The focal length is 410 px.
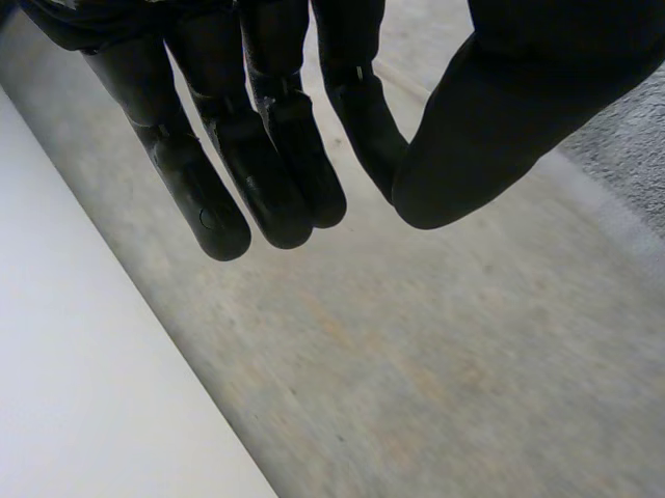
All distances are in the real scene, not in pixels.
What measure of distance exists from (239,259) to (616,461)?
0.571m

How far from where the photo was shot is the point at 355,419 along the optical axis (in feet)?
1.852

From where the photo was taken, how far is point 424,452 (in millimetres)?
526

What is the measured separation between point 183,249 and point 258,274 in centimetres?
16.2

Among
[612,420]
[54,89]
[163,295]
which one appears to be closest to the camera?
[612,420]

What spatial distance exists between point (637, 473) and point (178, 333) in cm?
65.7

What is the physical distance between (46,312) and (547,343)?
2.219 feet

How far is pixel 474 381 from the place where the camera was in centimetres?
52.3

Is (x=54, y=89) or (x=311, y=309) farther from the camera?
(x=54, y=89)

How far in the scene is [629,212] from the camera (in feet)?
1.637

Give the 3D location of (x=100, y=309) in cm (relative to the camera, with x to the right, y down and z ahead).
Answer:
(-37.5, 9.2, 65.1)

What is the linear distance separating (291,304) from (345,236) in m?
0.134

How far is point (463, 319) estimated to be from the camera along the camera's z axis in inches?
21.30

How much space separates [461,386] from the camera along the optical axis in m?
0.526

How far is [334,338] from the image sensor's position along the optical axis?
0.597 m

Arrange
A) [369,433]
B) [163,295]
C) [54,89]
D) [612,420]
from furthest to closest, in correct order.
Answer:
[54,89], [163,295], [369,433], [612,420]

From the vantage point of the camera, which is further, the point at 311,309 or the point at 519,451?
the point at 311,309

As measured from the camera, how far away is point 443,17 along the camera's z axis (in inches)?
25.01

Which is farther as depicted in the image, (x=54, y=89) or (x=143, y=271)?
(x=54, y=89)

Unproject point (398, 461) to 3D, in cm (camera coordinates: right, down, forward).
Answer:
(8.6, 27.6, 53.5)

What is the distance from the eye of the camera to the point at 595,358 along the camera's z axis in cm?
48.2

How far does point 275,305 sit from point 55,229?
0.424 m

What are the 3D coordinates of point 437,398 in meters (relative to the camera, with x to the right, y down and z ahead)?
(0.137, 0.192, 0.533)
